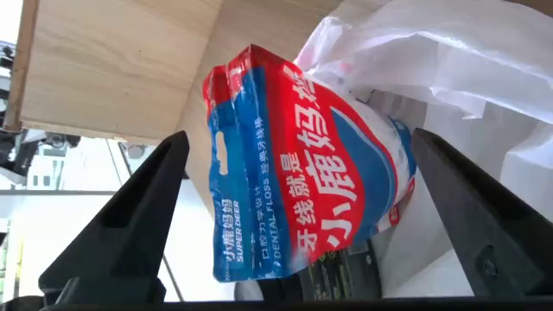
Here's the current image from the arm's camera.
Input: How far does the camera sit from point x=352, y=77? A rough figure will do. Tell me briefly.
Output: The distance between the lens and point x=352, y=77 is 23 cm.
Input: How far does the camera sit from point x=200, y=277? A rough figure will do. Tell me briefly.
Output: The distance between the lens and point x=200, y=277 is 171 cm.
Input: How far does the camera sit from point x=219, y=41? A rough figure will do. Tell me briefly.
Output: The distance between the lens and point x=219, y=41 is 50 cm.
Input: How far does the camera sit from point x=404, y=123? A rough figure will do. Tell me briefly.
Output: The distance between the lens and point x=404, y=123 is 22 cm.
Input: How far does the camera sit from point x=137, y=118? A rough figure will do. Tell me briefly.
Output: The distance between the lens and point x=137, y=118 is 54 cm.
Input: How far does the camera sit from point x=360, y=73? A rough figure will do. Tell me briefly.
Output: The distance between the lens and point x=360, y=73 is 22 cm.
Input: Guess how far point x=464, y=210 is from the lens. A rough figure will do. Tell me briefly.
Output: Along the camera's viewing axis, point x=464, y=210 is 9 cm out.
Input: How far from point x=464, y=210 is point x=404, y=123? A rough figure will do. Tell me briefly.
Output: Taking depth into account, point x=404, y=123 and point x=464, y=210 are 15 cm apart.
